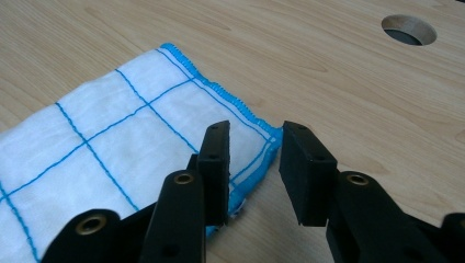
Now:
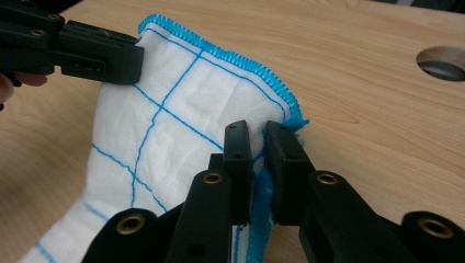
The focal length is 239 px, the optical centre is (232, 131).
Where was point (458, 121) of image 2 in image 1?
[412, 76]
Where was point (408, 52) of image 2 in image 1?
[374, 16]
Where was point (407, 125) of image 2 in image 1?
[369, 76]
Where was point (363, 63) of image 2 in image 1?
[334, 21]
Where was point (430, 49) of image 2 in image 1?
[393, 17]
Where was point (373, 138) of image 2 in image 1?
[339, 85]
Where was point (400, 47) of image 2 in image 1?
[368, 12]
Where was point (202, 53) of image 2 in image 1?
moved
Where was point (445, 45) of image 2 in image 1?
[406, 14]
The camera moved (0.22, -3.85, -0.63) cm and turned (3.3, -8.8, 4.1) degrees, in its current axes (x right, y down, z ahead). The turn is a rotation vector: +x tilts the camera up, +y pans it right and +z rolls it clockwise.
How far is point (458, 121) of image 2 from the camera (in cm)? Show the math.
Same point in image 1: (412, 76)
Lens distortion: small
Without the rotation = (412, 76) rotated by (-3.3, 8.8, -4.1) degrees = (469, 68)
Disparity in y = 68 - 121 = -53 px
Pixels from centre = 68 - 131 = -63 px
Depth = (focal length * move down - pixels from centre * move ahead) / disparity = (239 * (-3.85) - (-63) * (-0.63)) / (-53) = (-920.15 - 39.69) / (-53) = -959.84 / (-53) = 18.1 cm
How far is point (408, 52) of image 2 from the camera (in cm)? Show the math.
Same point in image 1: (374, 16)
Lens distortion: small
Without the rotation = (374, 16) rotated by (-3.3, 8.8, -4.1) degrees = (415, 9)
Disparity in y = 9 - 52 = -43 px
Pixels from centre = 9 - 131 = -122 px
Depth = (focal length * move down - pixels from centre * move ahead) / disparity = (239 * (-3.85) - (-122) * (-0.63)) / (-43) = (-920.15 - 76.86) / (-43) = -997.01 / (-43) = 23.2 cm
